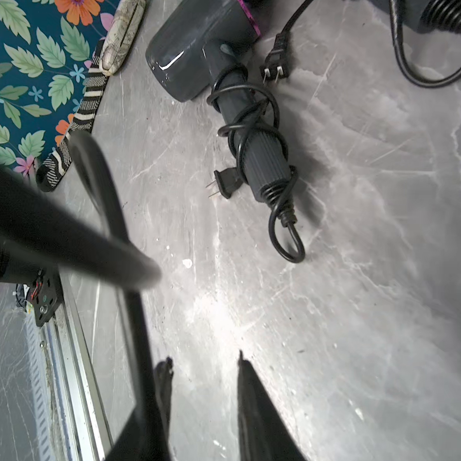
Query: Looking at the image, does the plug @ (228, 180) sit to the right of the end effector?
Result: yep
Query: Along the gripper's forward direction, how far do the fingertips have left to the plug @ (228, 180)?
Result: Around 0.184 m forward.
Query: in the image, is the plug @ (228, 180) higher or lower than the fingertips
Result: The plug @ (228, 180) is higher in the image.
